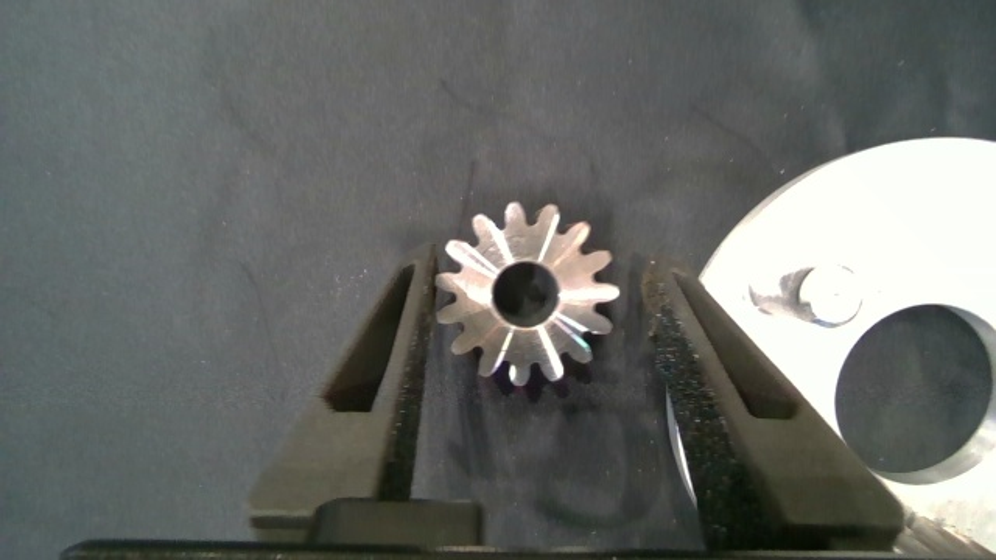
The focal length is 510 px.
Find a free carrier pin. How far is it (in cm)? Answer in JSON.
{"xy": [824, 293], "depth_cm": 10.9}
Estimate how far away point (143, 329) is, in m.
0.140
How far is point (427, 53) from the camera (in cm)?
13.5
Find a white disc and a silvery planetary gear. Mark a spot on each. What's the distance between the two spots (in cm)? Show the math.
White disc: pixel (920, 203), depth ≈ 13.3 cm
Silvery planetary gear: pixel (526, 311), depth ≈ 12.5 cm
Gap in the image plane ≈ 10.9 cm
Depth gap = 13.3 - 12.5 = 0.8 cm
Straight-line distance = √(gap in the image plane² + depth gap²) = √(10.9² + 0.8²) = 10.9 cm
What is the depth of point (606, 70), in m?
0.137
